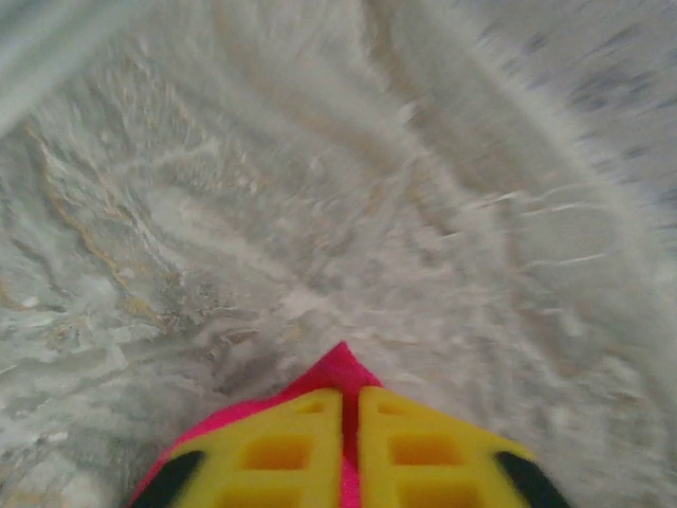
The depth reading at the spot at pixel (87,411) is 19.3 centimetres.
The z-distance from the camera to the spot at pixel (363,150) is 25.3 centimetres.
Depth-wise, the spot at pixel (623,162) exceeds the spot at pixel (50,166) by 13.0 centimetres.
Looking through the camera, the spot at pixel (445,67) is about 28.0 centimetres away.
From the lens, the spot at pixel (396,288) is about 25.4 centimetres away.
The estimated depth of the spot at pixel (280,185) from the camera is 23.4 centimetres.
